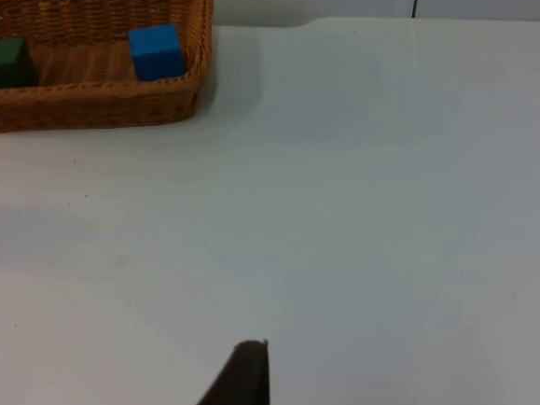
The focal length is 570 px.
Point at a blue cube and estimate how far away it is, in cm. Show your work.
Position in the image: (156, 53)
Opposite edges: (131, 57), (179, 48)
Apparent span = sqrt((179 - 131)^2 + (57 - 48)^2) = 49 px
Actual span: about 4.8 cm
Distance from the camera = focal length * actual span / apparent span = 570 * 4.8 / 49 = 55.8 cm
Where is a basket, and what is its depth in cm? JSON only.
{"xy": [75, 30], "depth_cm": 67.0}
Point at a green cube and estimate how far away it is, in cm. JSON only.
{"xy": [15, 67], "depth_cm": 57.2}
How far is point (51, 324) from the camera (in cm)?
44.8
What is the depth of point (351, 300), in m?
0.457
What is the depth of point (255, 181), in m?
0.545
